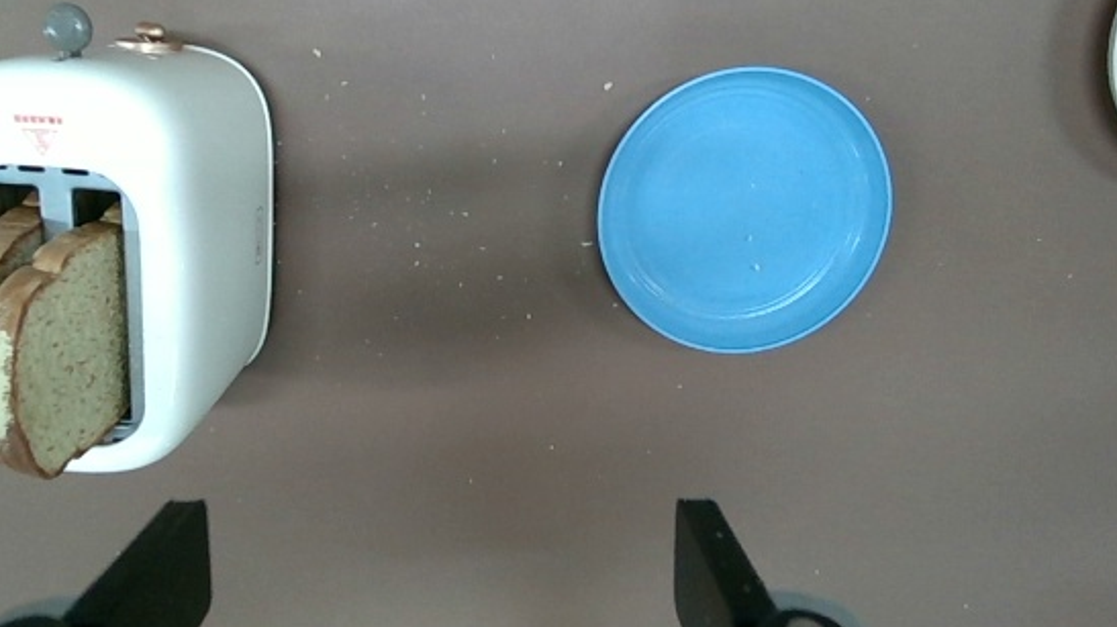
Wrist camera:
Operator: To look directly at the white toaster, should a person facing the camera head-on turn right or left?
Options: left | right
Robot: right
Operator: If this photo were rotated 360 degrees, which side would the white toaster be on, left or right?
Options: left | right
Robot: left
